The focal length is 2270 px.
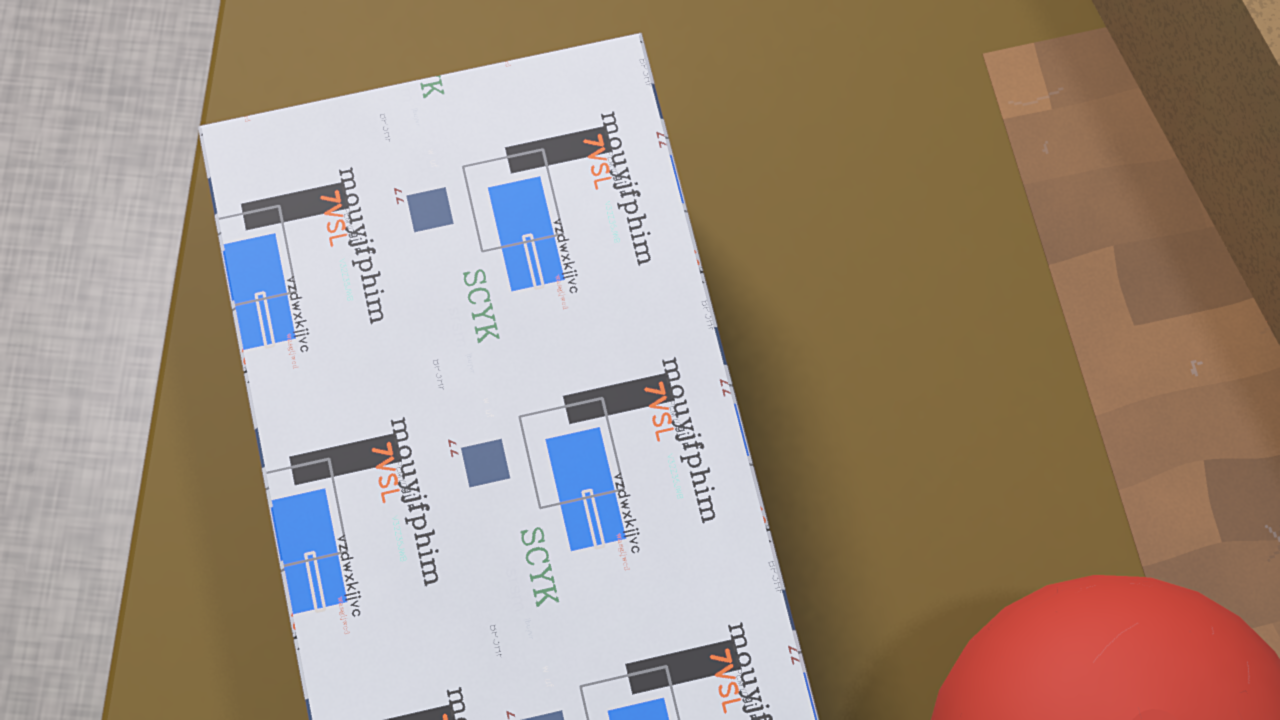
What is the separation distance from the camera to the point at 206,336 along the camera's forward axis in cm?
55.4

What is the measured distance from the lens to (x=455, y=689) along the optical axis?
1.507ft

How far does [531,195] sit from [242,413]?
0.10m

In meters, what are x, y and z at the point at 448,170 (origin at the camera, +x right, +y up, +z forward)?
(-0.042, 0.041, 0.495)

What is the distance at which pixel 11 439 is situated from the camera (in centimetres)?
153.5

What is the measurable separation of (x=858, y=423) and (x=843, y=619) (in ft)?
0.16

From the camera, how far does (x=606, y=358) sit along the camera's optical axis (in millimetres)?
482

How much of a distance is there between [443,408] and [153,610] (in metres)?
0.10

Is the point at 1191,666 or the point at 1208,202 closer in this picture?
the point at 1191,666

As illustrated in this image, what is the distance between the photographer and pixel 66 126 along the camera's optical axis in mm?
1608

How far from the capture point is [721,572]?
467 millimetres

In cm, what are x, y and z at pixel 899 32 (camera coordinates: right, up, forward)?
(6.6, 8.4, 58.0)

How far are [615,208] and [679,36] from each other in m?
0.10

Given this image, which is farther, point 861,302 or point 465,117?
point 861,302

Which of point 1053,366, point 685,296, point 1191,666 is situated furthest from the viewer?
point 1053,366

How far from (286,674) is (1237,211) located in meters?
0.25

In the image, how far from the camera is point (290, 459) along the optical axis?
0.47 m

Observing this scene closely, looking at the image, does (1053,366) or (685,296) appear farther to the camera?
(1053,366)

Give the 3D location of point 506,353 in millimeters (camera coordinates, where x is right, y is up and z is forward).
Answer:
(-28, 1, 482)

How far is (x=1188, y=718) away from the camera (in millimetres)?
449

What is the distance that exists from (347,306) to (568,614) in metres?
0.08

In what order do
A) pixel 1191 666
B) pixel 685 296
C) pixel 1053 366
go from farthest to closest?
pixel 1053 366
pixel 685 296
pixel 1191 666

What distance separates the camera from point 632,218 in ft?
1.61
